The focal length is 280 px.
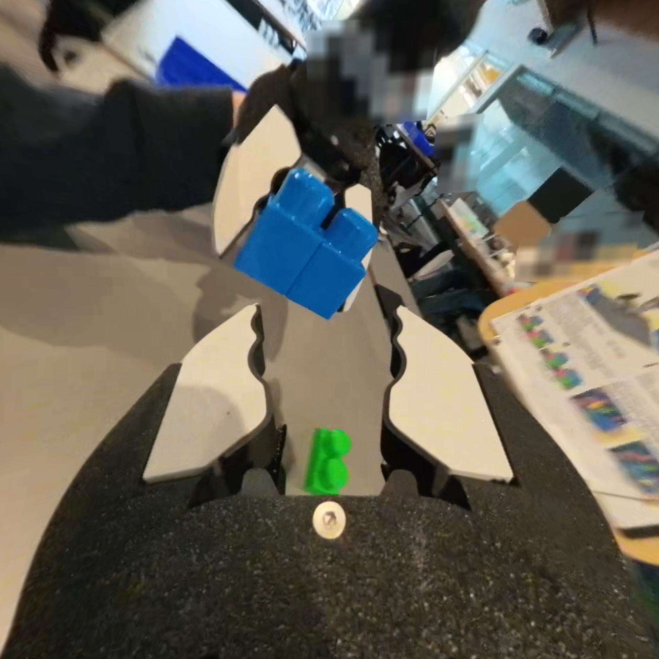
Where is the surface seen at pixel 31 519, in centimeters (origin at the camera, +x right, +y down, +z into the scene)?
(-18.1, 11.6, 16.8)

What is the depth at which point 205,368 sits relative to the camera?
0.285ft

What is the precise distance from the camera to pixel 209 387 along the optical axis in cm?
8.0

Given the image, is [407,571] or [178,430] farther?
[178,430]

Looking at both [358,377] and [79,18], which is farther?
[79,18]

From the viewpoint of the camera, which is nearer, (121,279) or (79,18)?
(121,279)

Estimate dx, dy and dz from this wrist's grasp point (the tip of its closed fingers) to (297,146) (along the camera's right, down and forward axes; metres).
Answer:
(-0.018, -0.098, 0.021)

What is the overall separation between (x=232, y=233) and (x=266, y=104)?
78mm

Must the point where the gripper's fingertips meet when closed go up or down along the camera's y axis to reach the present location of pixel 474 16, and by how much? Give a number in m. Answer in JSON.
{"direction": "up", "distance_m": 0.141}

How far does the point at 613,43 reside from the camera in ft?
11.358

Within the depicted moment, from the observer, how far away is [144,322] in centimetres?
27.4

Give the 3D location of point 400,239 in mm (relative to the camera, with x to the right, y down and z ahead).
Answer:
(904, -1151, 3544)

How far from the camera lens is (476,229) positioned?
2118 millimetres

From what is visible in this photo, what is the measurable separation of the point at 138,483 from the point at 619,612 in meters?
0.085

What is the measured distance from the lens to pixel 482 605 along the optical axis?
39 mm

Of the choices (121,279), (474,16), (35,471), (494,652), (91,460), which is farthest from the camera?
(121,279)

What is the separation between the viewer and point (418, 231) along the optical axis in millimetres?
4458

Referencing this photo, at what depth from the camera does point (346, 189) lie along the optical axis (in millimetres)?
185

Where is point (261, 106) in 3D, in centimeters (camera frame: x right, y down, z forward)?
(-3.7, -12.0, 14.9)

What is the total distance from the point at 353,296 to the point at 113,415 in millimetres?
212

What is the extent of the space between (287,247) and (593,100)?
5544 mm

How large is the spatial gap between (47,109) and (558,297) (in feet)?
1.935

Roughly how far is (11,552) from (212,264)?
0.996 feet

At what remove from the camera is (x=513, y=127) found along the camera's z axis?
14.297 feet

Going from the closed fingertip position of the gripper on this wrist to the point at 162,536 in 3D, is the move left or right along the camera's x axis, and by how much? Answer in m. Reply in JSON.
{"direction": "left", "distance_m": 0.027}

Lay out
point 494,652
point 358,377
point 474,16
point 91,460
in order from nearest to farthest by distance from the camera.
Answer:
point 494,652 → point 91,460 → point 474,16 → point 358,377

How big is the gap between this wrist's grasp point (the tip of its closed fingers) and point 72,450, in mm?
211
